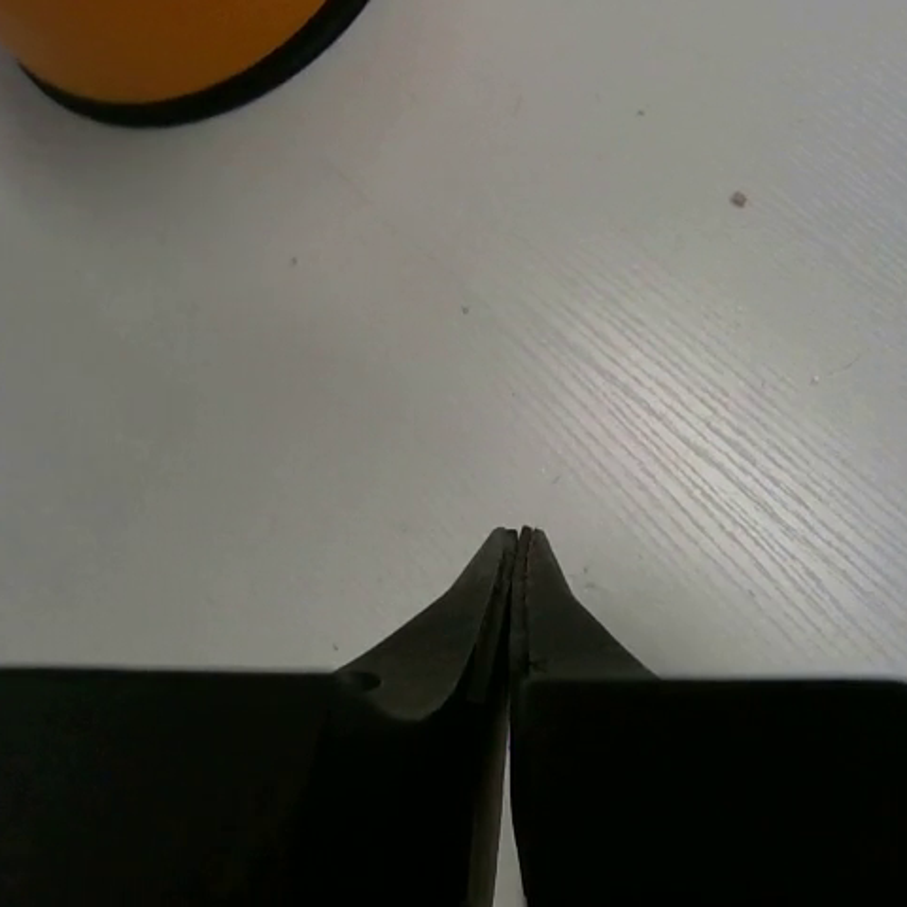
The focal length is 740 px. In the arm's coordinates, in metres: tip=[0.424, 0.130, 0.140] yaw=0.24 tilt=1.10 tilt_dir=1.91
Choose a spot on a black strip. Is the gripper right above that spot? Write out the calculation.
Black strip: at (295, 55)
Going straight down, the gripper lands at: (600, 577)
Error right in the image ≈ -0.133 m
Error up in the image ≈ 0.230 m
Image right, in the arm's axes = (cos(yaw), sin(yaw)) = (cos(0.24), sin(0.24)) = (0.971, 0.238)
Image up, in the arm's axes = (-sin(yaw), cos(yaw)) = (-0.238, 0.971)
Move = error right × image right + error up × image up = -0.133 × (0.971, 0.238) + 0.230 × (-0.238, 0.971) = (-0.184, 0.192) m
New position = tip + move = (0.424, 0.130) + (-0.184, 0.192) = (0.240, 0.322) m
Distance to move = √((-0.184)² + 0.192²) = 0.266 m
Lined up (within 0.02 m)? 0.266 ≥ 0.02, so no
